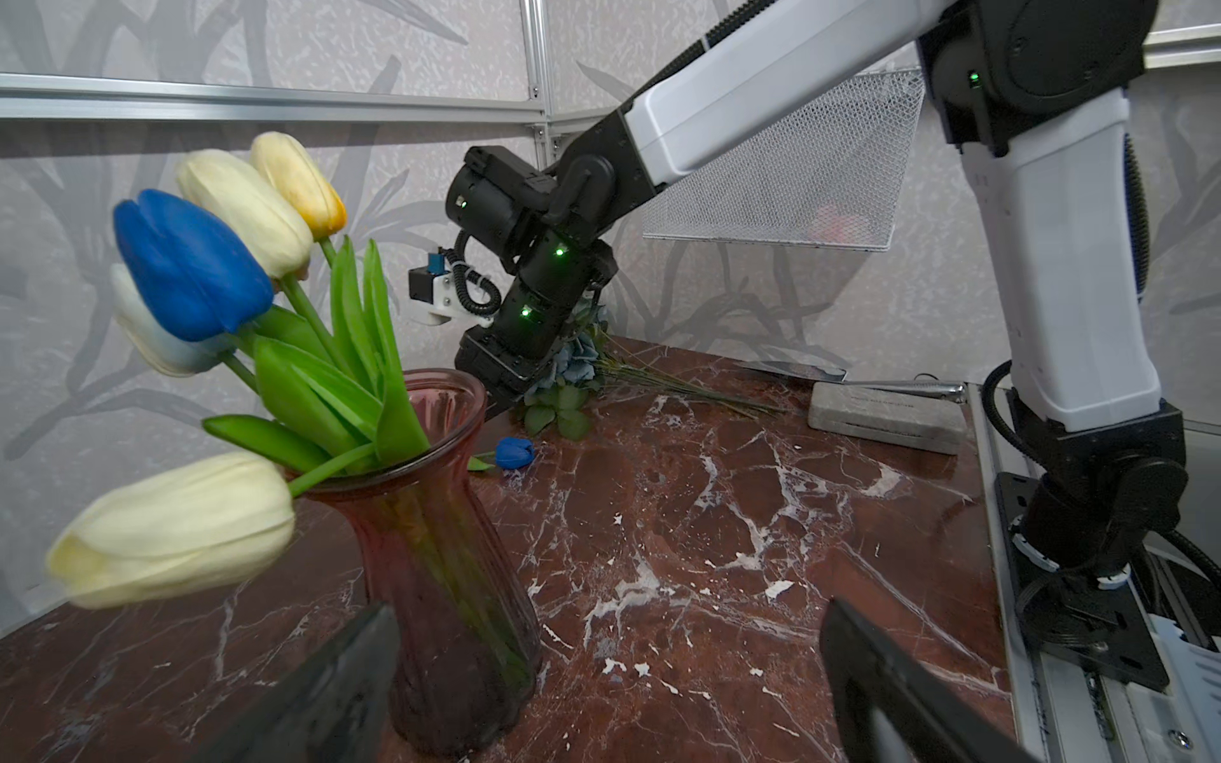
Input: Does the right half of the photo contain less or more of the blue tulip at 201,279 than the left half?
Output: Less.
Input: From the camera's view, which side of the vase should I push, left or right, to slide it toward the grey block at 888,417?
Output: Left.
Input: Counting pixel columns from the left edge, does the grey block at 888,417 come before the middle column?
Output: No.
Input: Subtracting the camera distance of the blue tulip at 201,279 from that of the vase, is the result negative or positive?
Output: Positive.
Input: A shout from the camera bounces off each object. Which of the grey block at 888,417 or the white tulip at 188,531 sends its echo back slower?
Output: The grey block.
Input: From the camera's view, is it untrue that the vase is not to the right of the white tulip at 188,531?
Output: Yes.
